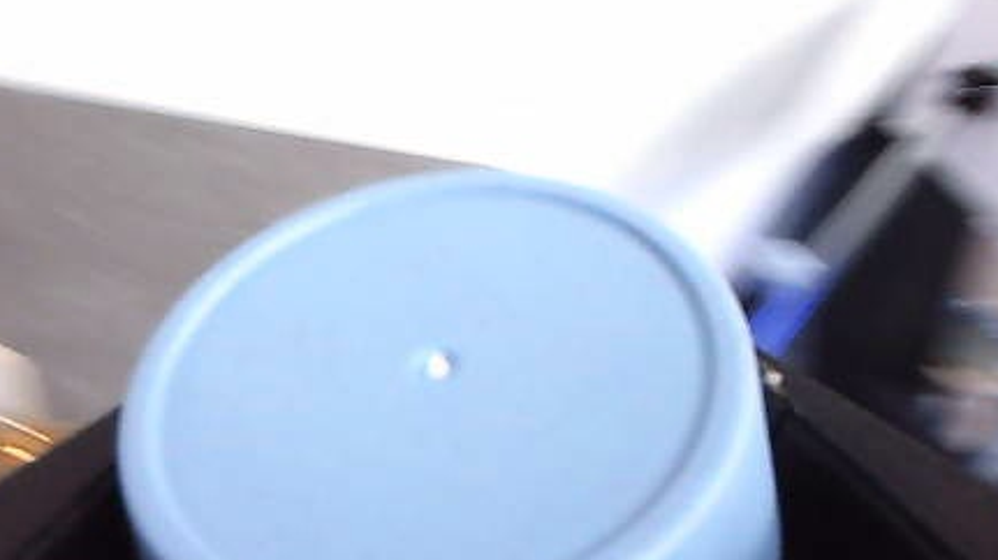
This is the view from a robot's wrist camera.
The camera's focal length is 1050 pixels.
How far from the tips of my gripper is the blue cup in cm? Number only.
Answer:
5.1
